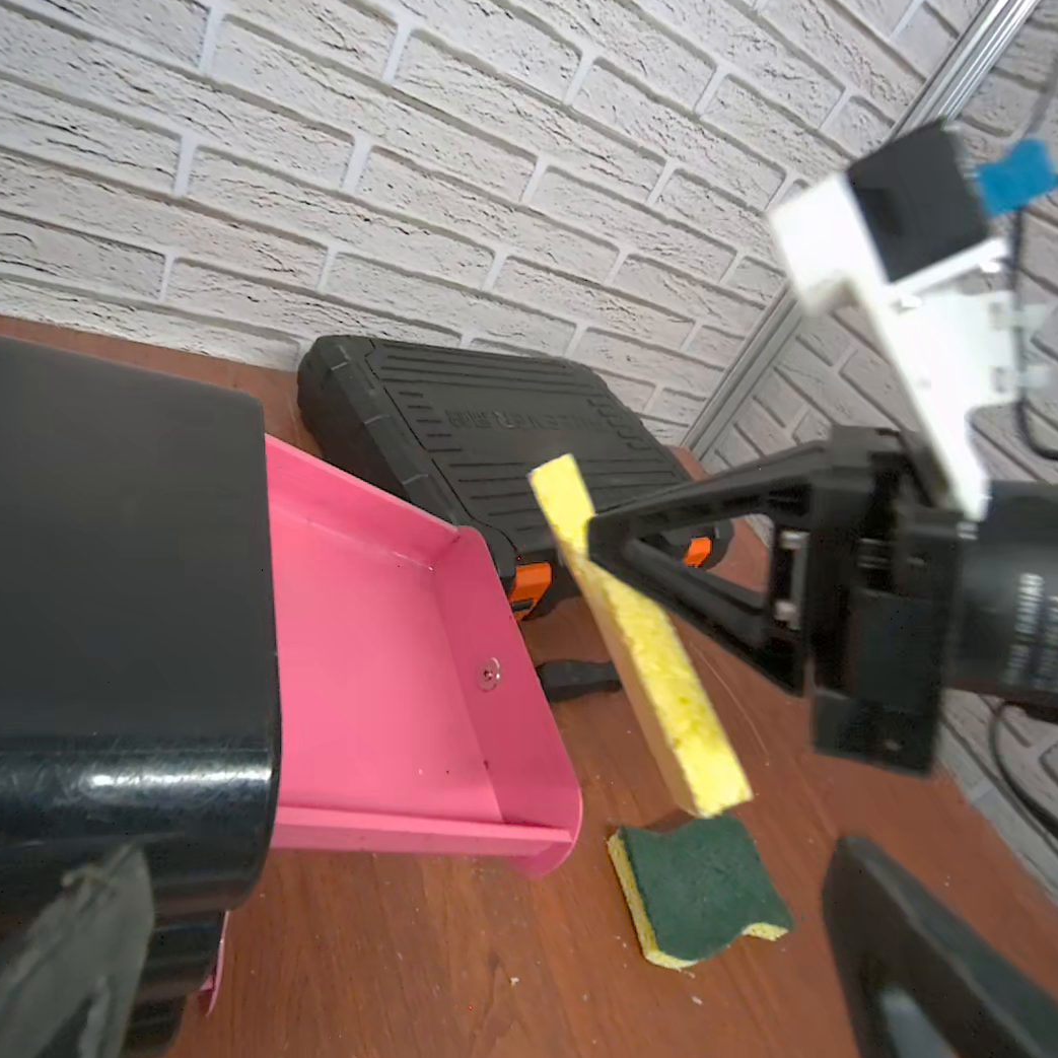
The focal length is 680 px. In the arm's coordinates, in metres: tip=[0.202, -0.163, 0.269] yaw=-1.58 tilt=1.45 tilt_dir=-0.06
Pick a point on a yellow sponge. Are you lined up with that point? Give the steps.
Yellow sponge: pixel (642, 658)
Going straight down, the gripper lands: below the picture
Error right in the picture: about 0.086 m
Error up in the picture: about 0.114 m
Picture right, in the arm's axes = (cos(yaw), sin(yaw)) = (cos(-1.58), sin(-1.58)) = (-0.009, -1.000)
Picture up, in the arm's axes = (-sin(yaw), cos(yaw)) = (1.000, -0.009)
Move = error right * picture right + error up * picture up = 0.086 * (-0.009, -1.000) + 0.114 * (1.000, -0.009) = (0.113, -0.087) m
New position = tip + move = (0.202, -0.163) + (0.113, -0.087) = (0.315, -0.250) m
Distance to move = sqrt(0.113^2 + (-0.087)^2) = 0.143 m
Lined up (within 0.02 m)? 0.143 >= 0.02, so no
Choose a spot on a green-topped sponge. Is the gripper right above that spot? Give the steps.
Green-topped sponge: pixel (700, 884)
Going straight down, the gripper lands: below the picture
Error right in the picture: about 0.252 m
Error up in the picture: about 0.157 m
Picture right, in the arm's axes = (cos(yaw), sin(yaw)) = (cos(-1.58), sin(-1.58)) = (-0.009, -1.000)
Picture up, in the arm's axes = (-sin(yaw), cos(yaw)) = (1.000, -0.009)
Move = error right * picture right + error up * picture up = 0.252 * (-0.009, -1.000) + 0.157 * (1.000, -0.009) = (0.155, -0.253) m
New position = tip + move = (0.202, -0.163) + (0.155, -0.253) = (0.357, -0.416) m
Distance to move = sqrt(0.155^2 + (-0.253)^2) = 0.297 m
Lined up (within 0.02 m)? 0.297 >= 0.02, so no
